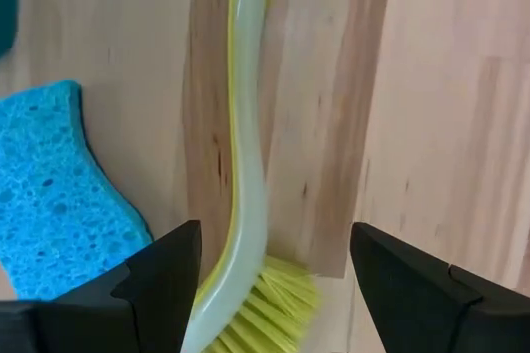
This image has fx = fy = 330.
Am I, at my fingertips, closer than 0.013 m to the lime brush at (243, 261)?
[A] No
[B] Yes
=> A
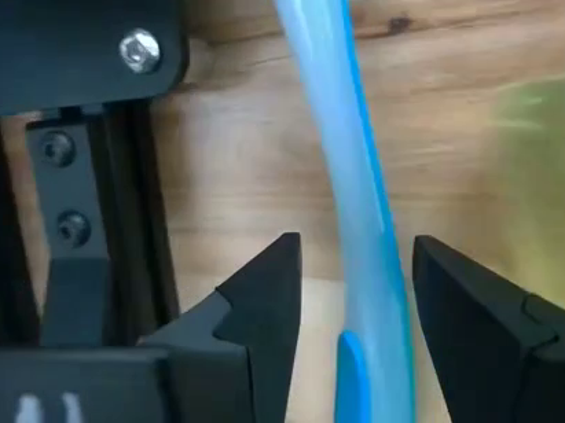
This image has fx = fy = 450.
Am I, at my fingertips, closer than 0.032 m to the black frame rail at (88, 245)?
[A] No
[B] Yes
=> A
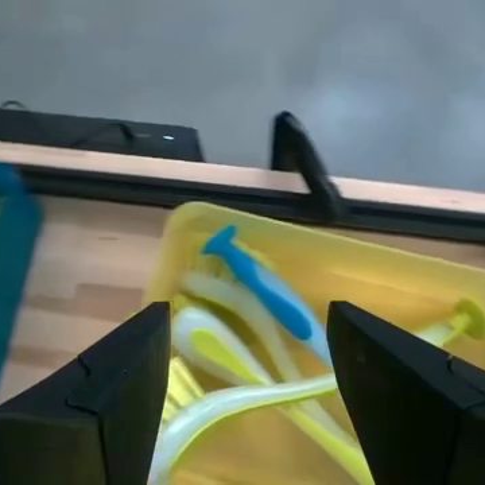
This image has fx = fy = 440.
Am I, at my fingertips, closer than 0.1 m to the blue brush at (262, 293)?
[A] No
[B] Yes
=> A
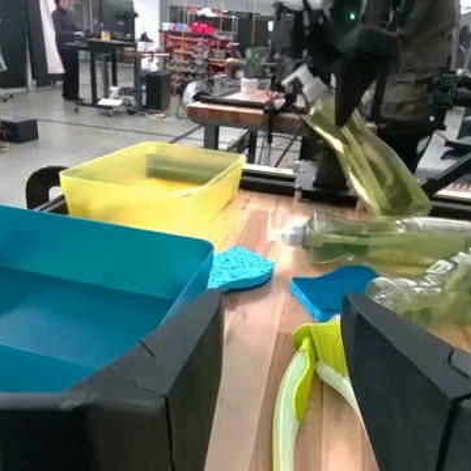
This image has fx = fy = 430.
Am I, at my fingertips, closer than 0.4 m to the lime-green brush at (304, 373)?
[A] Yes
[B] No
=> A
